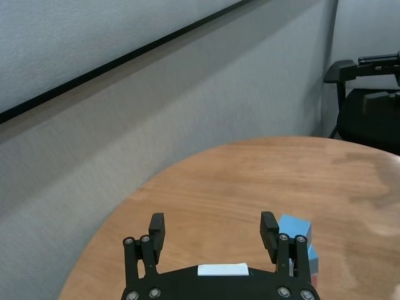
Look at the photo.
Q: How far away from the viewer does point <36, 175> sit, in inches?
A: 14.6
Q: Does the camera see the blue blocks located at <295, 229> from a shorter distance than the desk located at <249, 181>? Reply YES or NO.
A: YES
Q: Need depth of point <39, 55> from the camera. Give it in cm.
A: 32.6
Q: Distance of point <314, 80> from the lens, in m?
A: 1.184
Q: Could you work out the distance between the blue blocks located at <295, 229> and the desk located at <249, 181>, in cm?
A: 20.0
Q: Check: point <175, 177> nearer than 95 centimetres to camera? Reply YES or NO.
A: YES
